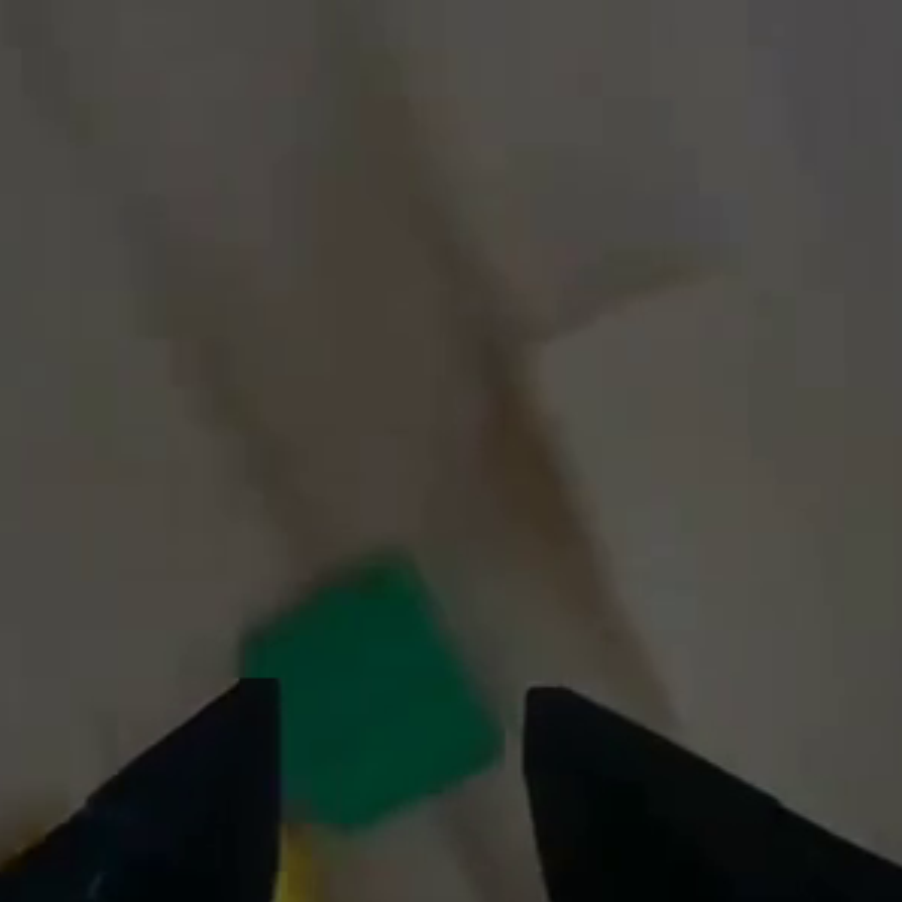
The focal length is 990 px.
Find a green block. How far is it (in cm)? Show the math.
Position in the image: (388, 727)
Edges: (309, 600), (409, 800)
Apparent span = √((409 - 309)² + (800 - 600)²) = 224 px
Real span ≈ 3.5 cm
Depth = focal length × real span / apparent span = 990 × 3.5 / 224 = 15.5 cm
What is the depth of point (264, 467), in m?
0.156
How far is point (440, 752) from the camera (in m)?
0.153
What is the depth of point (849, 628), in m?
0.164
